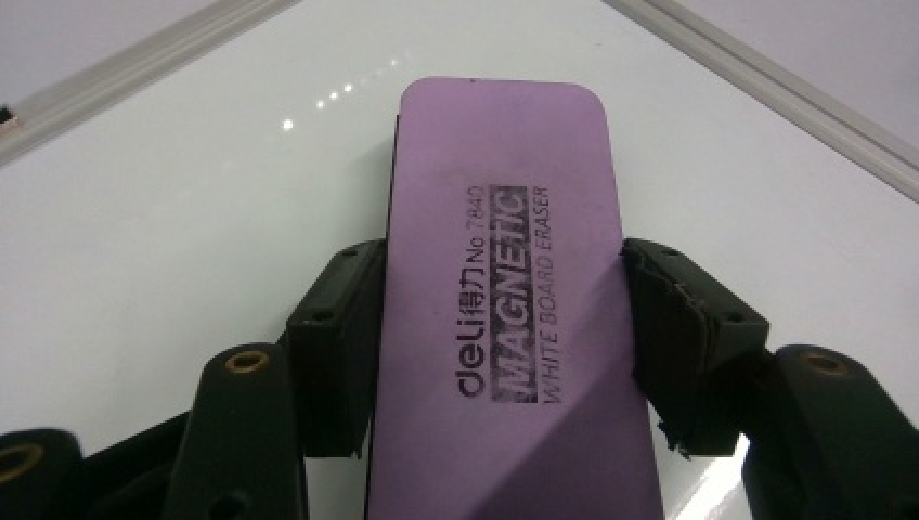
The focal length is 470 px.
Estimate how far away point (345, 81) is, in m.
0.16
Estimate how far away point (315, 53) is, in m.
0.16
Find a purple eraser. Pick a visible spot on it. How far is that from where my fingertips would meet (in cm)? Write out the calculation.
Where the fingertips would meet: pixel (499, 291), depth ≈ 11.4 cm
Purple eraser: pixel (512, 432), depth ≈ 7.7 cm
Ahead = object depth − fingertip depth = 7.7 − 11.4 = -3.7 cm
Right of the fingertips ≈ -0.1 cm
Down from the fingertips ≈ 2.1 cm
Straight-line distance = √(ahead² + right² + down²) = √((-3.7)² + (-0.1)² + 2.1²) = 4.3 cm
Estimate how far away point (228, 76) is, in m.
0.16
